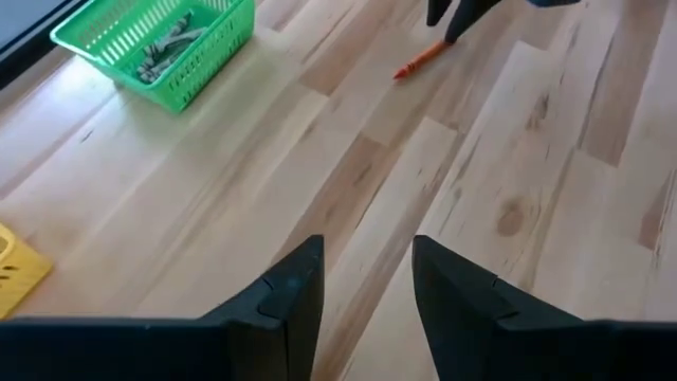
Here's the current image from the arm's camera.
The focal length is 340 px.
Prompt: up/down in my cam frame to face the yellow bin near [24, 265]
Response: down

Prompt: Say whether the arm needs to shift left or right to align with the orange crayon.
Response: right

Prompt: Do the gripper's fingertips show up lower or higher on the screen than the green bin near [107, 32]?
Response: lower

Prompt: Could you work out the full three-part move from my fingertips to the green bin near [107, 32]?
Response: 229 millimeters left; 89 millimeters up; 252 millimeters forward

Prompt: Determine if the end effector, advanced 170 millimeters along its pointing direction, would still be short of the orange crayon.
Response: yes

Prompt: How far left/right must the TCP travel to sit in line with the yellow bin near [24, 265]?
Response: 234 millimeters left

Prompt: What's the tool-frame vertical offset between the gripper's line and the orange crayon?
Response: 77 millimeters up

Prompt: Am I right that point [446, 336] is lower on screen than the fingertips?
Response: yes

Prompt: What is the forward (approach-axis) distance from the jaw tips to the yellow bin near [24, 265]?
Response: 111 millimeters

